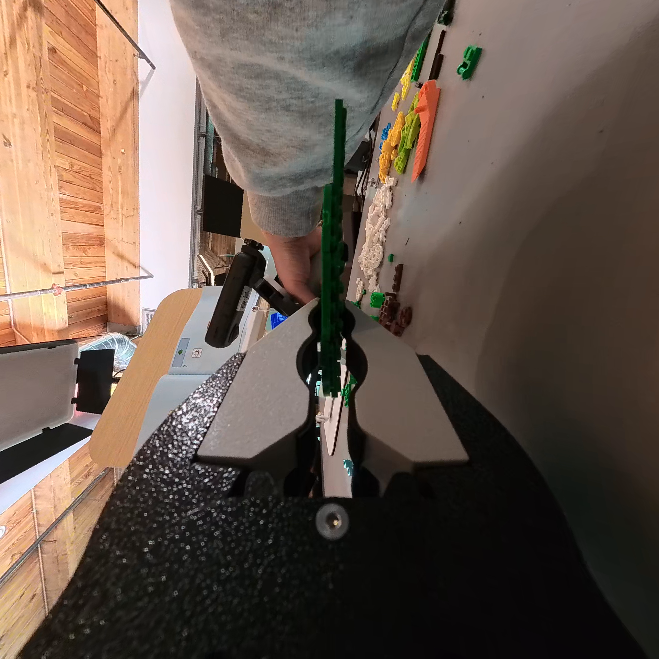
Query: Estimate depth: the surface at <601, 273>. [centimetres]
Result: 7.7 cm
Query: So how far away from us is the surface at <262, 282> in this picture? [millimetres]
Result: 300 mm
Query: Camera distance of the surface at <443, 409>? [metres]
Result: 0.076 m
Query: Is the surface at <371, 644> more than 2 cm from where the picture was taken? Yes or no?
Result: yes
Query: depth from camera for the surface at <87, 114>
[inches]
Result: 120.2 in
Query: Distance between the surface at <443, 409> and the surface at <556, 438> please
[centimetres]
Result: 3.8 cm
